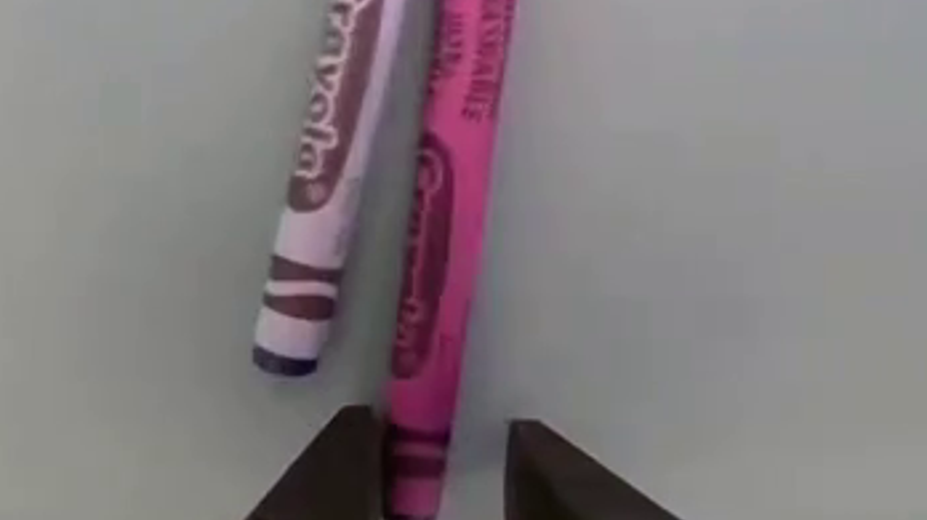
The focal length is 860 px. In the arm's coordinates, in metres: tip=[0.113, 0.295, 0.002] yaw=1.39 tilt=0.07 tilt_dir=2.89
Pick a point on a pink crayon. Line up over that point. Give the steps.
Pink crayon: pixel (451, 174)
Going straight down, the gripper lands at: (450, 455)
Error right in the picture ≈ -0.002 m
Error up in the picture ≈ 0.036 m
Picture right, in the arm's axes = (cos(yaw), sin(yaw)) = (cos(1.39), sin(1.39)) = (0.180, 0.984)
Picture up, in the arm's axes = (-sin(yaw), cos(yaw)) = (-0.984, 0.180)
Move = error right × picture right + error up × picture up = -0.002 × (0.180, 0.984) + 0.036 × (-0.984, 0.180) = (-0.036, 0.005) m
New position = tip + move = (0.113, 0.295) + (-0.036, 0.005) = (0.077, 0.300) m
Length of the move = √((-0.036)² + 0.005²) = 0.036 m
Lined up to begin with (within 0.02 m)? 0.036 ≥ 0.02, so no
